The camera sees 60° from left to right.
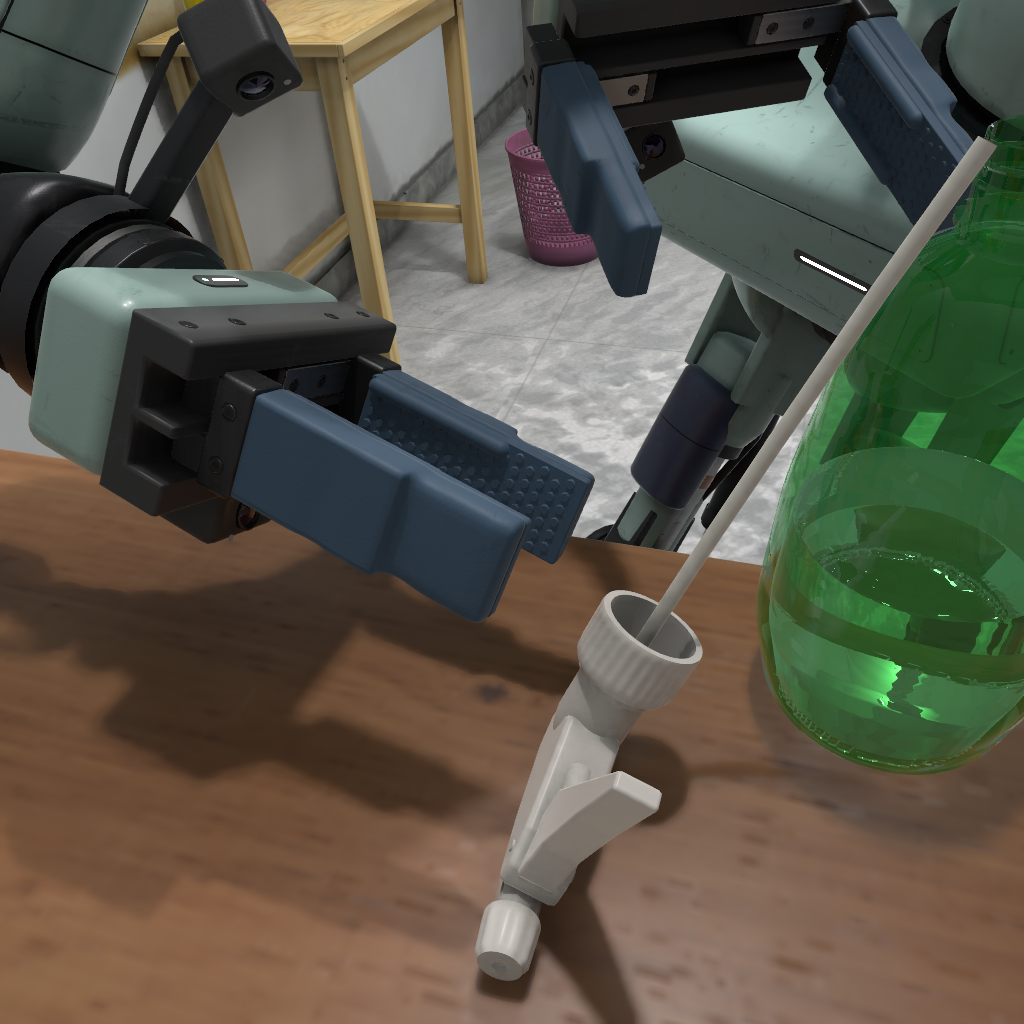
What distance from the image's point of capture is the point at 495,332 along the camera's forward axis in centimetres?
213.8

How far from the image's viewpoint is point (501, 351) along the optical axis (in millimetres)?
2067

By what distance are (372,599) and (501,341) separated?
1834 mm

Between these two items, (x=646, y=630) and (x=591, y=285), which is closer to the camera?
(x=646, y=630)

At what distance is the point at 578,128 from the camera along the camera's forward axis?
264mm

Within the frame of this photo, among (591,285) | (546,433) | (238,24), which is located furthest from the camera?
(591,285)

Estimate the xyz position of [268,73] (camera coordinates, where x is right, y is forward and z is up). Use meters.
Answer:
(-0.069, 0.250, 0.125)

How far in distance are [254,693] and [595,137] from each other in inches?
8.13

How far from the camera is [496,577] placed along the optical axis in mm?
208

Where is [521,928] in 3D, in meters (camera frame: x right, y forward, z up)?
(0.002, 0.212, -0.100)

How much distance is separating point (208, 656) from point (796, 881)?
0.201m

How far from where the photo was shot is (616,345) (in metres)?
2.053

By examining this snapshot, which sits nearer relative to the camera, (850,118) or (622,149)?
(622,149)

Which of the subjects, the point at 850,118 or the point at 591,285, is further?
the point at 591,285

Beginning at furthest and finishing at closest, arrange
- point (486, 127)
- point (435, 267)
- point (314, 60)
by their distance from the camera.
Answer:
point (486, 127)
point (435, 267)
point (314, 60)

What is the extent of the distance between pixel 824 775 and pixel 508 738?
94 mm

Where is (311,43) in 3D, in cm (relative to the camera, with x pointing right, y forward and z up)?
(-33.0, 144.8, 77.1)

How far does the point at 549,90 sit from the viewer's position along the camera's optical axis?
275 mm

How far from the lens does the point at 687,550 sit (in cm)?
151.3

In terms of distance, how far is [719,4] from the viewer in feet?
0.943

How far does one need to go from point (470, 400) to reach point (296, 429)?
171.7cm

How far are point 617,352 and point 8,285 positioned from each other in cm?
185.1

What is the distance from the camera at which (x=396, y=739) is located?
0.275 metres
